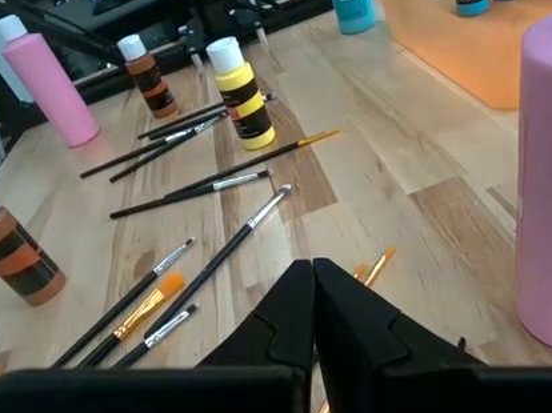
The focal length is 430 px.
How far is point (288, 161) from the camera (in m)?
0.378
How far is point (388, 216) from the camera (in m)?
0.288
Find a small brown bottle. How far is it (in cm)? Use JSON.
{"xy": [151, 84], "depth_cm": 52.5}
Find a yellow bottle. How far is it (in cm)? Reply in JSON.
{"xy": [234, 72], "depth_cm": 36.7}
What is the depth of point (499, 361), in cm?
19.5
